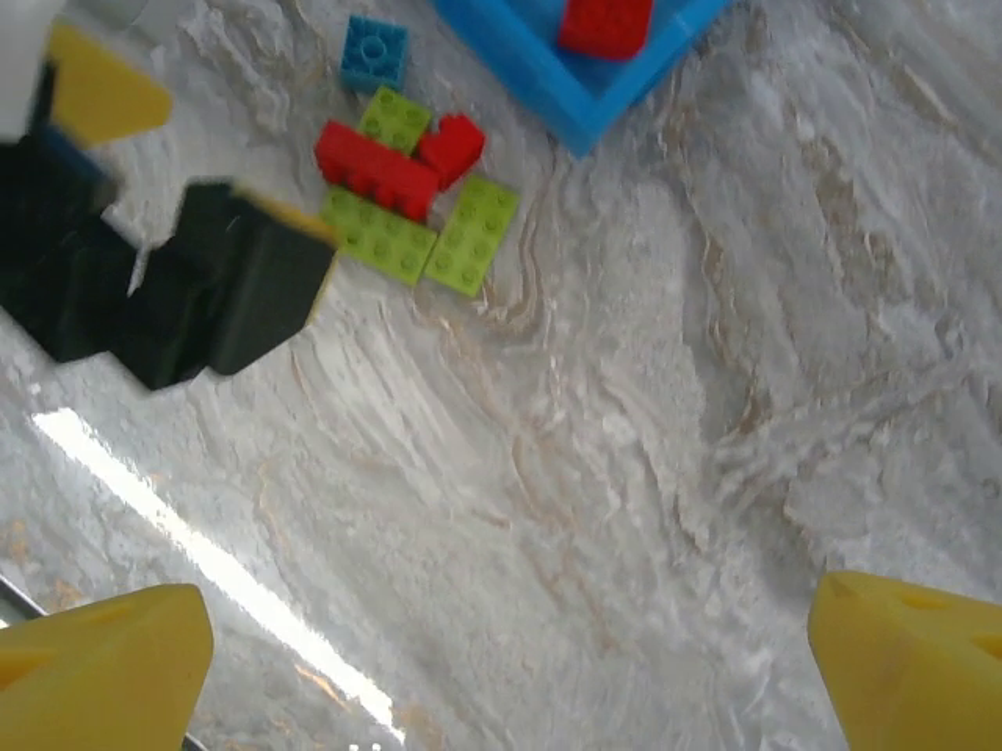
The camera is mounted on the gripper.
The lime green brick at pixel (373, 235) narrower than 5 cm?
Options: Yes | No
Yes
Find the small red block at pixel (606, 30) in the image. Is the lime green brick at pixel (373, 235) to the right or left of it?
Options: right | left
left
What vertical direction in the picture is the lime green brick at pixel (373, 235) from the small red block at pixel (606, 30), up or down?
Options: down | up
down
